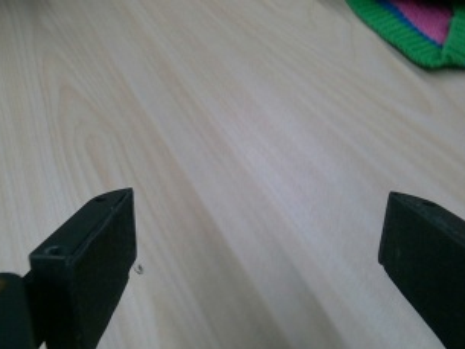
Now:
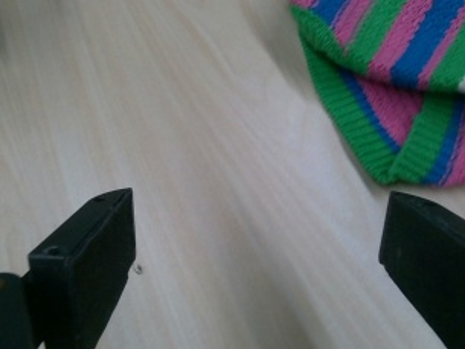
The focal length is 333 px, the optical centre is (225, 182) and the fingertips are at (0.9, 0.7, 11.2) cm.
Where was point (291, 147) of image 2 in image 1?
[344, 54]
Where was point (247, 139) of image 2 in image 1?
[303, 52]
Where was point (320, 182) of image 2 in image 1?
[378, 77]
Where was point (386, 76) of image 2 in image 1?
out of view
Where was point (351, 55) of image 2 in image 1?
out of view
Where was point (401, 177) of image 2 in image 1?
[451, 59]
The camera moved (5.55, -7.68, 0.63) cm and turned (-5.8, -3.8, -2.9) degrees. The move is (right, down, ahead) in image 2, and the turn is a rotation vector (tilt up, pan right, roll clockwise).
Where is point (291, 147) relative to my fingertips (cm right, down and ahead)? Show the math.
Match in image 1: (344, 54)
Lens distortion: small
Corrected for the turn = (344, 54) rotated by (5.8, 3.8, 2.9) degrees = (384, 17)
Shift in y = 17 − 147 = -130 px
Pixels from centre = 17 − 182 = -165 px
Depth = (focal length × move down − pixels from centre × move ahead) ÷ shift = (333 × (-7.68) − (-165) × 0.63) ÷ (-130) = (-2557.44 − (-103.95)) ÷ (-130) = -2453.49 ÷ (-130) = 18.9 cm
Right of the camera = (x − centre x) × depth ÷ focal length = (291 − 225) × 18.9 ÷ 333 = 3.7 cm
Down from the camera = (y − centre y) × depth ÷ focal length = (147 − 182) × 18.9 ÷ 333 = -2.0 cm
From the fingertips = (right, down, depth) − fingertips = (3.7, -2.0, 18.9) − (0.9, 0.7, 11.2) = (2.8, -2.7, 7.7) cm
Between the fingers? no
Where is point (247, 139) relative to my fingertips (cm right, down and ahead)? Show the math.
Match in image 1: (303, 52)
Lens distortion: small
Corrected for the turn = (303, 52) rotated by (5.8, 3.8, 2.9) degrees = (339, 13)
Shift in y = 13 − 139 = -126 px
Pixels from centre = 13 − 182 = -169 px
Depth = (focal length × move down − pixels from centre × move ahead) ÷ shift = (333 × (-7.68) − (-169) × 0.63) ÷ (-126) = (-2557.44 − (-106.47)) ÷ (-126) = -2450.97 ÷ (-126) = 19.5 cm
Right of the camera = (x − centre x) × depth ÷ focal length = (247 − 225) × 19.5 ÷ 333 = 1.3 cm
Down from the camera = (y − centre y) × depth ÷ focal length = (139 − 182) × 19.5 ÷ 333 = -2.5 cm
From the fingertips = (right, down, depth) − fingertips = (1.3, -2.5, 19.5) − (0.9, 0.7, 11.2) = (0.4, -3.2, 8.3) cm
Between the fingers? no
